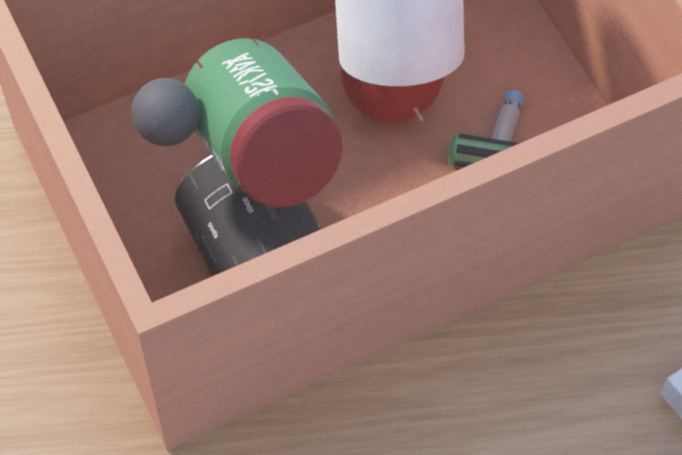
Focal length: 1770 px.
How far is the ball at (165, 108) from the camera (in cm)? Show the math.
Physical span ≈ 3.9 cm
Opposite edges: (165, 78), (165, 146)
Span in the image = 146 - 78 = 68 px
Distance from the camera = focal length × physical span / span in the image = 1770 × 3.9 / 68 = 101.5 cm
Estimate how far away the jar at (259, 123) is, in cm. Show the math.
Physical span ≈ 6.8 cm
Opposite edges: (216, 160), (307, 84)
Span in the image = √((307 - 216)² + (160 - 84)²) = 119 px
Distance from the camera = focal length × physical span / span in the image = 1770 × 6.8 / 119 = 101.1 cm
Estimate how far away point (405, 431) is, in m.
1.09
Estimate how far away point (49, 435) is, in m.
1.09
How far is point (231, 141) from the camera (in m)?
1.01
